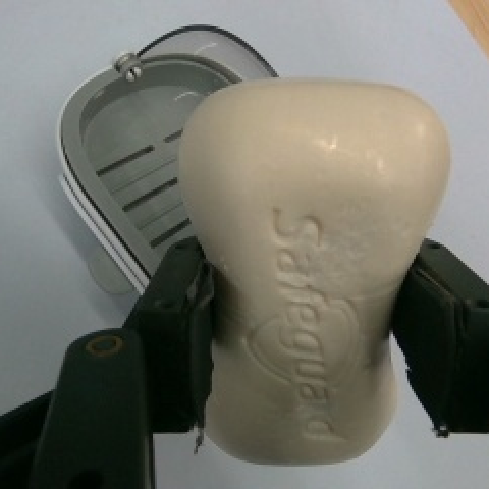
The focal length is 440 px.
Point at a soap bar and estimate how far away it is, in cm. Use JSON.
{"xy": [316, 155], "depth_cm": 7.3}
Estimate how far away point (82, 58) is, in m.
0.209
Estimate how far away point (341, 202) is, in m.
0.075
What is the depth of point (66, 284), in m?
0.191
